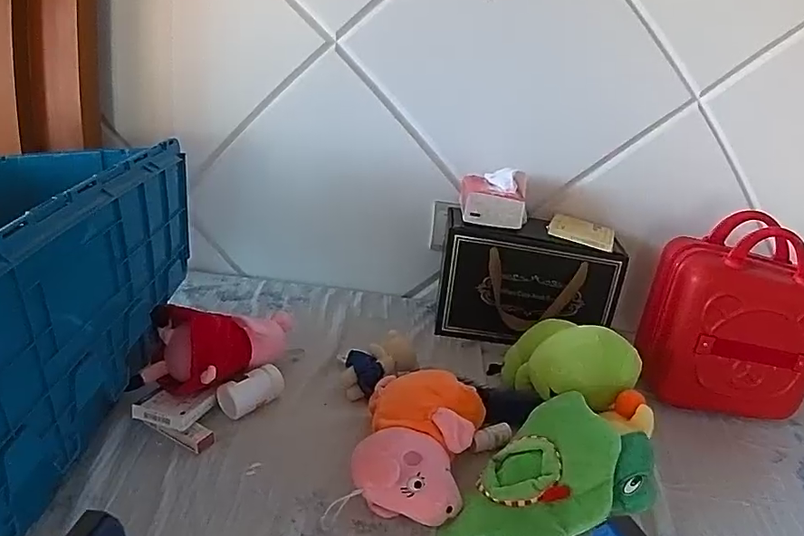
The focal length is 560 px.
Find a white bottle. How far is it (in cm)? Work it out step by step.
Pixel: (251, 392)
Endpoints: (220, 408), (282, 376)
Size in the image = √((282 - 220)² + (408 - 376)²) = 70 px
Actual size ≈ 9.0 cm
Distance from the camera = focal length · actual size / size in the image = 560 · 9.0 / 70 = 72.0 cm
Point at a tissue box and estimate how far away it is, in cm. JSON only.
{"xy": [495, 202], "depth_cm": 79.1}
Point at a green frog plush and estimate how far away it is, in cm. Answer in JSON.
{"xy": [572, 360], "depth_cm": 63.8}
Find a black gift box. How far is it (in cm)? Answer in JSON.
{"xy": [531, 288], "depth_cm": 83.1}
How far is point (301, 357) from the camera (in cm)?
80.6
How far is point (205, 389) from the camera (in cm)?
67.5
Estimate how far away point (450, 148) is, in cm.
86.3
